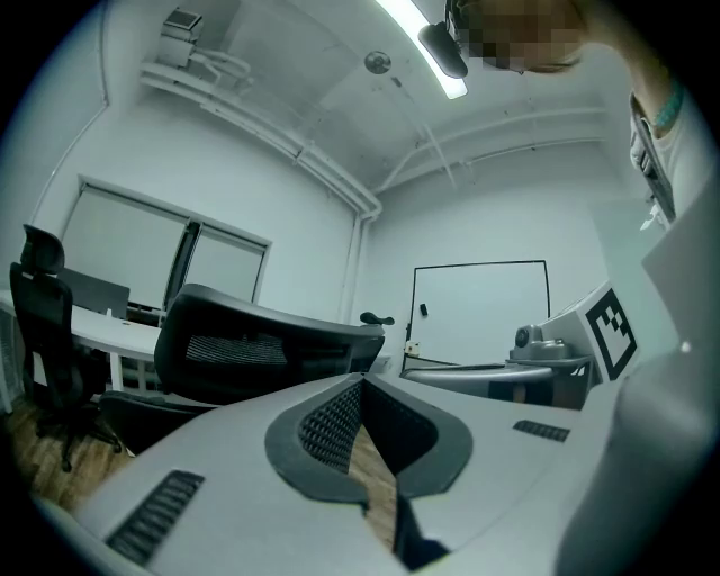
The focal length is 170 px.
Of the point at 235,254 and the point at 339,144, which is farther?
the point at 339,144

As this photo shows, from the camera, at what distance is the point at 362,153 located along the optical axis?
209.4 centimetres

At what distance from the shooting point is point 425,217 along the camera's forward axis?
81.11 inches

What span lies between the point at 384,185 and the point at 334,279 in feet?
4.823

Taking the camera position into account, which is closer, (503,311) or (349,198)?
(503,311)

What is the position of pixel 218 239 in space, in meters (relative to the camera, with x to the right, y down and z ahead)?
(-1.354, -0.495, 1.337)

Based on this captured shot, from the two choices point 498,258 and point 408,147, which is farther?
point 408,147

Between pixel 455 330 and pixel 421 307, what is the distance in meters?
0.346

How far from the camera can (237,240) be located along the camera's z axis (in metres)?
1.458

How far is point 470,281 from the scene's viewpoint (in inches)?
50.37

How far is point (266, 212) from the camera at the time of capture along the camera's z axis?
1.520m

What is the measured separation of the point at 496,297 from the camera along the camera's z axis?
44.37 inches

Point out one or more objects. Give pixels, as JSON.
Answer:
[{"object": "table", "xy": [106, 330]}]

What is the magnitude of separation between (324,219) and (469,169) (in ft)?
6.325

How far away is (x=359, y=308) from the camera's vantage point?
2.323 metres

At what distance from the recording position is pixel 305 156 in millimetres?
1536

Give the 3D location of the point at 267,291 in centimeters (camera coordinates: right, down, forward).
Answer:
(-88.8, 1.6, 152.9)

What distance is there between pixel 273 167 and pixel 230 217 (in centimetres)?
80.4
